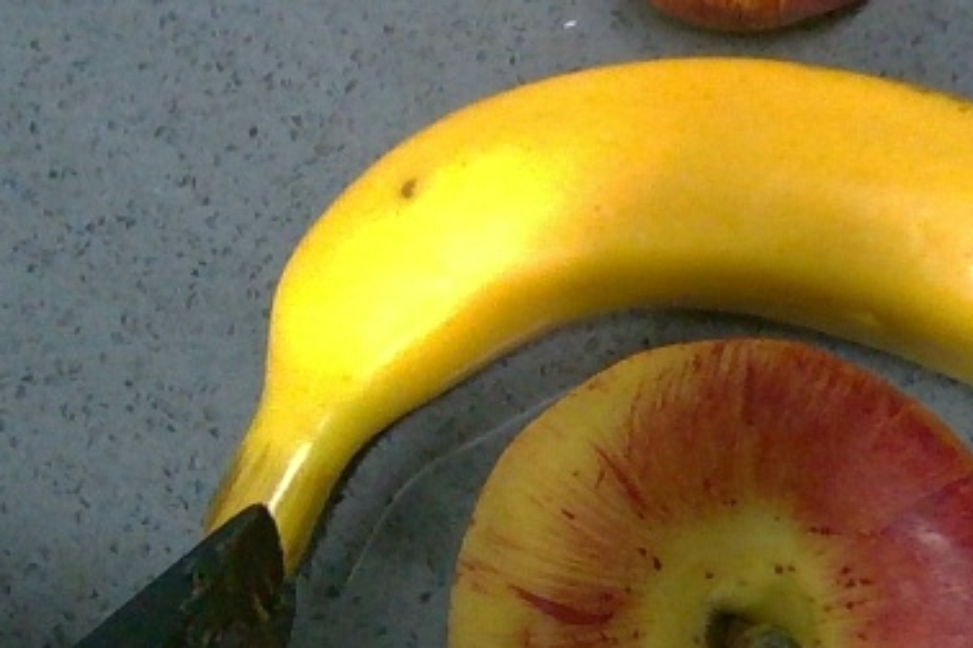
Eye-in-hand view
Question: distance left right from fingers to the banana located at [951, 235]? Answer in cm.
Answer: I'd say 4.0 centimetres right.

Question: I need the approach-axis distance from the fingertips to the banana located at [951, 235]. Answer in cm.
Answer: 5.1 centimetres forward.

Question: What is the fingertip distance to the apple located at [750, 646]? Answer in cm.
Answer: 1.6 centimetres away.

